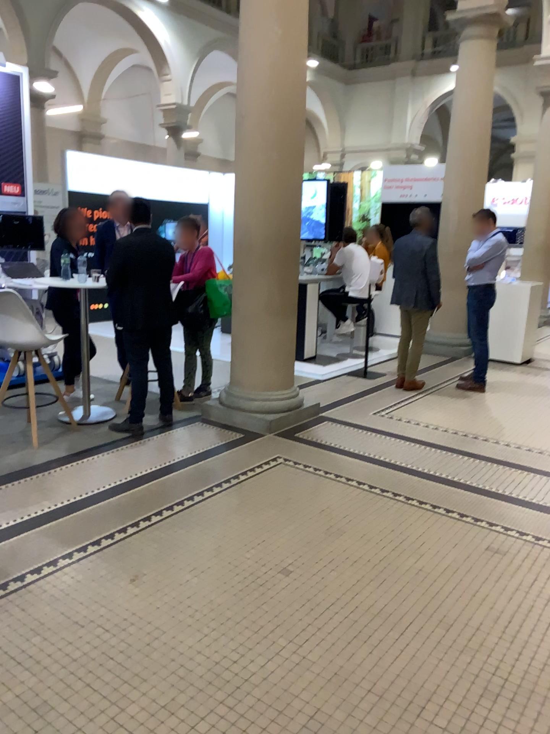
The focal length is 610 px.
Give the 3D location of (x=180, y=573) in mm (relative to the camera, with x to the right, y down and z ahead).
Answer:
(-426, 927, 2695)

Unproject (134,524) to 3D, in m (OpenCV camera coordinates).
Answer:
(-0.73, 0.82, 3.11)

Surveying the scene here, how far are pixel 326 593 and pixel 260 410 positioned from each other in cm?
228

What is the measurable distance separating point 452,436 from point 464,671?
2669 millimetres

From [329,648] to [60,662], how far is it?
968 mm

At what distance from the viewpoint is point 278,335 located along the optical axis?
4.76m

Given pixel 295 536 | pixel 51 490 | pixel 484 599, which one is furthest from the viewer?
pixel 51 490

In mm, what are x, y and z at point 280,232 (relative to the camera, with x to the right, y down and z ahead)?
(34, -999, 4570)

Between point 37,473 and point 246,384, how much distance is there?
1.73 meters

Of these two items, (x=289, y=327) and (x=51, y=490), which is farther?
(x=289, y=327)

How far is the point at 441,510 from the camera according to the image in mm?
3434

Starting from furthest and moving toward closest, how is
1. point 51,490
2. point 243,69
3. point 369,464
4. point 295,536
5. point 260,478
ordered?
point 243,69, point 369,464, point 260,478, point 51,490, point 295,536

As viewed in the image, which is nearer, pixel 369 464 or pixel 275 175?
pixel 369 464

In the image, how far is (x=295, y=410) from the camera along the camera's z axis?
193 inches

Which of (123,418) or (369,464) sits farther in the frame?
(123,418)

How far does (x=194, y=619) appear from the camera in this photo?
2389mm

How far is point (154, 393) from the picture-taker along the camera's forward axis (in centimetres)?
465

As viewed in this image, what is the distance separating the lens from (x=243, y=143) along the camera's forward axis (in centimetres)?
449

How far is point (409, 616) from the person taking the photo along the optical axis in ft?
8.08

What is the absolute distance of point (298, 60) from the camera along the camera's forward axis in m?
4.37

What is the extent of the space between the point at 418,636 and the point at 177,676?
3.04 feet

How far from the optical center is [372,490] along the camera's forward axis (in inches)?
145

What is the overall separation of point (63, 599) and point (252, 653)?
2.76ft
